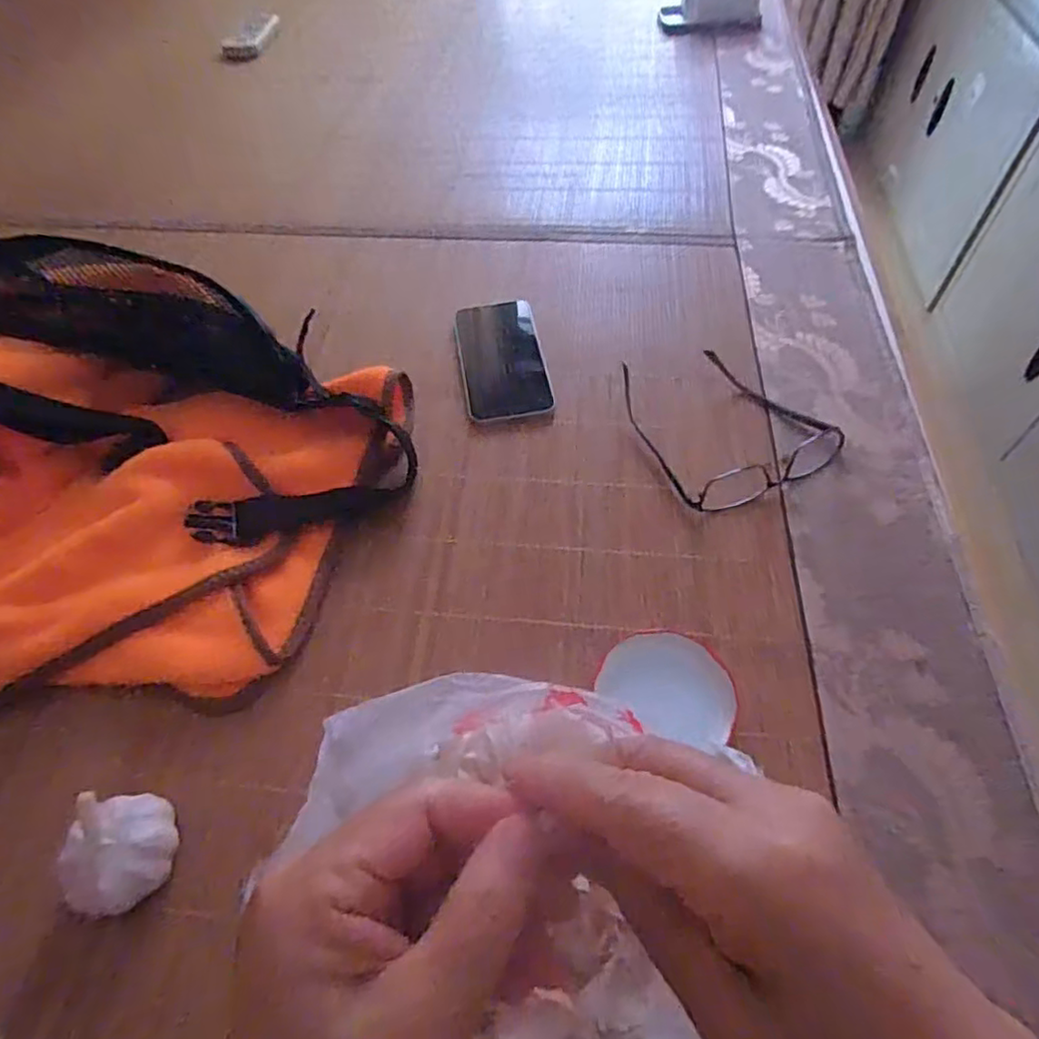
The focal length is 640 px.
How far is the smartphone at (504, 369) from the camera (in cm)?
56.6
